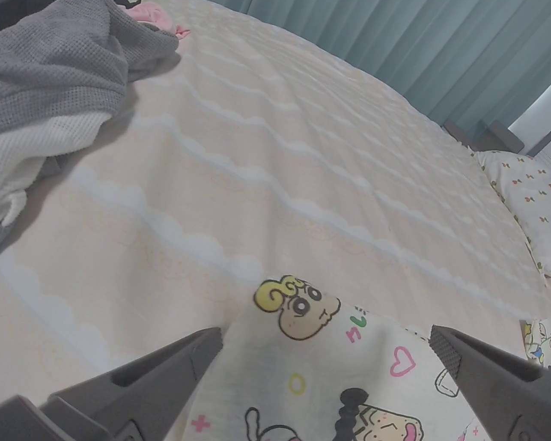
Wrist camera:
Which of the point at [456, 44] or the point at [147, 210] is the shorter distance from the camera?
Looks like the point at [147, 210].
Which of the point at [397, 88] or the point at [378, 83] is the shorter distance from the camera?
Looks like the point at [378, 83].
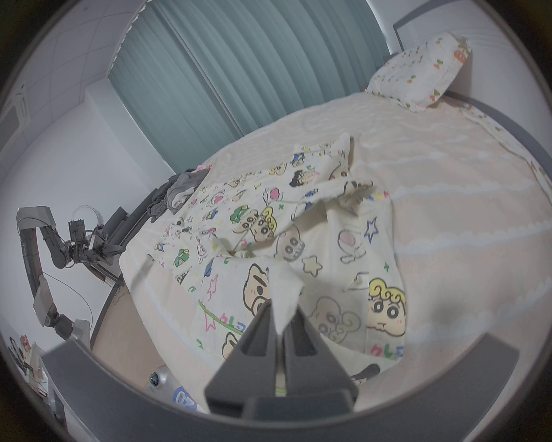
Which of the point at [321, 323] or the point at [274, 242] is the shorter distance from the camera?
Looks like the point at [321, 323].
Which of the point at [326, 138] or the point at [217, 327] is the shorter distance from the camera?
Looks like the point at [217, 327].
